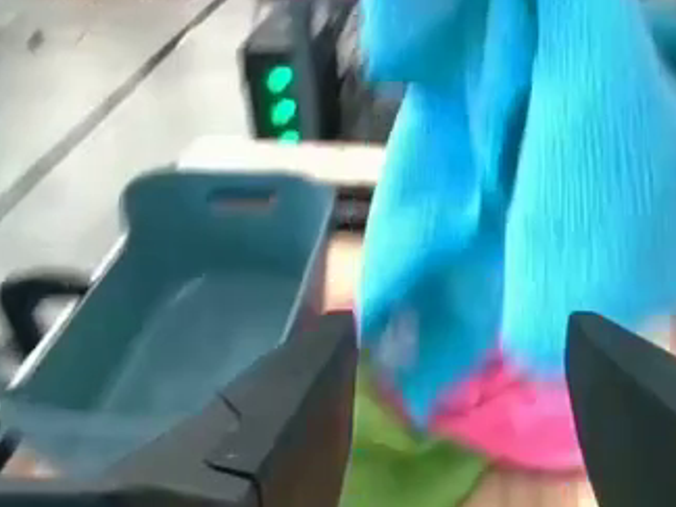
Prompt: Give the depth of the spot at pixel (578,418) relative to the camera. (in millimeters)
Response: 98

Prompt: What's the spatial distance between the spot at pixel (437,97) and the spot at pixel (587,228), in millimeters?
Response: 64

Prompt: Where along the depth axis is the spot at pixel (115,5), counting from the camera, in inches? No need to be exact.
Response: 169

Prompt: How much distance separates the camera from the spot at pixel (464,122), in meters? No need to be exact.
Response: 0.19

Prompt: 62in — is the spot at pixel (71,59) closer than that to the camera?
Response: No

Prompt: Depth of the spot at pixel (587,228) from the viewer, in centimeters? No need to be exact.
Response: 15

